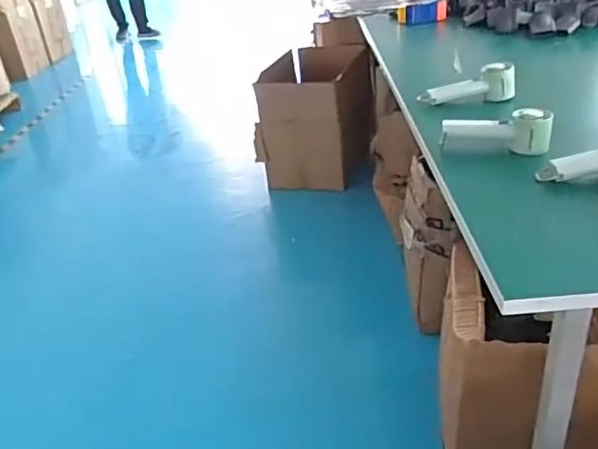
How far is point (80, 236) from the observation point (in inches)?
108.57

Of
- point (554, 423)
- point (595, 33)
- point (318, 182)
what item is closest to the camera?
point (554, 423)

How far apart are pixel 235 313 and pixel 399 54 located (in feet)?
4.346

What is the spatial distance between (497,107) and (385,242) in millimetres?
1150

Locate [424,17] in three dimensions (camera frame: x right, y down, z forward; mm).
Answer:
(386, -629, 1829)

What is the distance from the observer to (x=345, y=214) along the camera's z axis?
95.05 inches

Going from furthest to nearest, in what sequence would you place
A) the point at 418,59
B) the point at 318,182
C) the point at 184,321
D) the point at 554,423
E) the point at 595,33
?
the point at 184,321 → the point at 318,182 → the point at 418,59 → the point at 595,33 → the point at 554,423

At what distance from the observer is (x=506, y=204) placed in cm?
94.0

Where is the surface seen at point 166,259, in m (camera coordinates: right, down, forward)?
(-0.597, 0.164, 2.692)

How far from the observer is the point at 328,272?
8.096 ft

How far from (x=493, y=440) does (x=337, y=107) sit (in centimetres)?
148.9

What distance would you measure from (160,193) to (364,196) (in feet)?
3.278

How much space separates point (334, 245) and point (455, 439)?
1392mm

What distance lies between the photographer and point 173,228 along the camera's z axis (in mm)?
2701

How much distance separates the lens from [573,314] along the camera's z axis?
32.04 inches

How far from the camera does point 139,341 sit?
2.664m

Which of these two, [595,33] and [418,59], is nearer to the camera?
[595,33]

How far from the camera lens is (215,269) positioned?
263.5cm

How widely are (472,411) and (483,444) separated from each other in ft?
0.242

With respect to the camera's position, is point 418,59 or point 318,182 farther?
point 318,182

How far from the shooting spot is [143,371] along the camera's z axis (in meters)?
2.644

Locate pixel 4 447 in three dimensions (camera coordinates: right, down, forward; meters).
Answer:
(-1.196, 0.911, 2.399)

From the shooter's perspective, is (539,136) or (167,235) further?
(167,235)
